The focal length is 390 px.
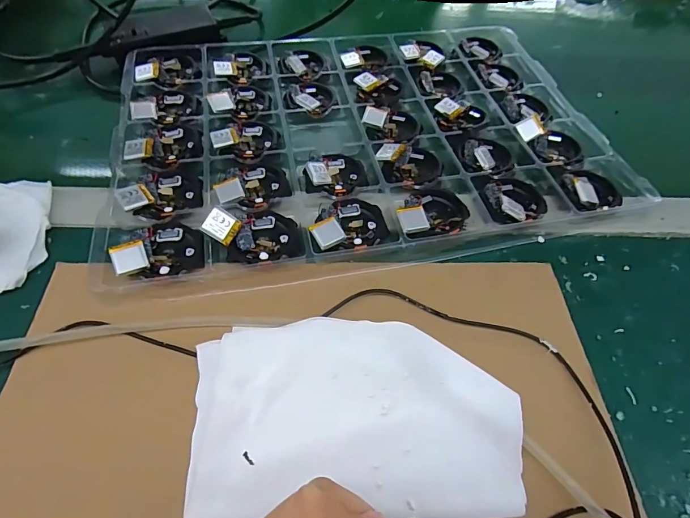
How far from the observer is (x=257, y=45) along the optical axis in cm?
45.3

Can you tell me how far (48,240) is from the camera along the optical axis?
0.293 meters

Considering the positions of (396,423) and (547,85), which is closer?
(396,423)

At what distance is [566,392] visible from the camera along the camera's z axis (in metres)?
0.244

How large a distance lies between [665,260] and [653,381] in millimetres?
109

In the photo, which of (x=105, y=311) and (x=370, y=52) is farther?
(x=370, y=52)

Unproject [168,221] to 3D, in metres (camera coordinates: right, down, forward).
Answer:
(-0.135, -0.028, 0.297)

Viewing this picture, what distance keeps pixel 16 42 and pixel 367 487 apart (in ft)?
2.230

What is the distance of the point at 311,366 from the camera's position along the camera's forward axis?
243mm

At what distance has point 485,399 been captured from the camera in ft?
0.753

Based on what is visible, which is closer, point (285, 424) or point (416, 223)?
point (285, 424)

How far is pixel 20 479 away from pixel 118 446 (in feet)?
0.171

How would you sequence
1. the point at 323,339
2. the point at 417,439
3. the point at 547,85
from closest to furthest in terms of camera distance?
the point at 417,439 → the point at 323,339 → the point at 547,85

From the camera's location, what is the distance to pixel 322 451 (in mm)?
222

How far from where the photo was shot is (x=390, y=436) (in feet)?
0.738

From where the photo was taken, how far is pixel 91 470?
250 millimetres

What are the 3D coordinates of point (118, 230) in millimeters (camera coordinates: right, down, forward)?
(-168, -21, 287)

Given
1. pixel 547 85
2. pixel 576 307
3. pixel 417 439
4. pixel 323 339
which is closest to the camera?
pixel 417 439

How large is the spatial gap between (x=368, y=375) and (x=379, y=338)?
2.5cm

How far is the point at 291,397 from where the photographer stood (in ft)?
0.768

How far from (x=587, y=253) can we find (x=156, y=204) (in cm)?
34.8

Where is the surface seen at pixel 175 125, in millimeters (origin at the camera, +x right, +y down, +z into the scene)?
(-157, -124, 360)

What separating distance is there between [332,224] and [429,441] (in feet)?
0.525
